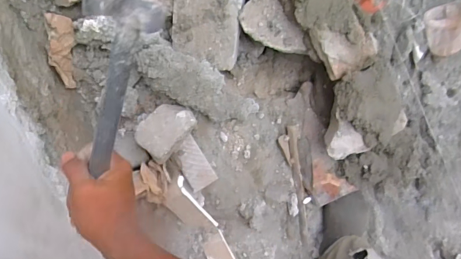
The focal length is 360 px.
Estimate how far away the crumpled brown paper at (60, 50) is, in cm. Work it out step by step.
Edges: (60, 14), (65, 87)
Physical size ≈ 14.1 cm
Apparent size = sqrt((65 - 60)^2 + (87 - 14)^2) = 73 px
Distance = focal length * physical size / apparent size = 360 * 14.1 / 73 = 69.5 cm
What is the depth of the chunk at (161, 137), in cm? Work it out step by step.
Edges: (189, 109), (148, 152)
Physical size ≈ 12.0 cm
Apparent size = sqrt((189 - 148)^2 + (152 - 109)^2) = 59 px
Distance = focal length * physical size / apparent size = 360 * 12.0 / 59 = 73.2 cm
